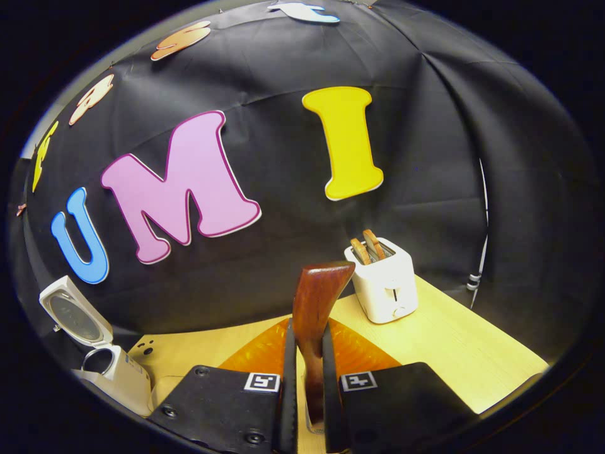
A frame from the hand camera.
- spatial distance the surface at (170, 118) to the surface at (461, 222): 31.2 inches
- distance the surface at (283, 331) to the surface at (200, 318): 22.4 inches
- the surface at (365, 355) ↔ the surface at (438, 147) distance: 21.3 inches
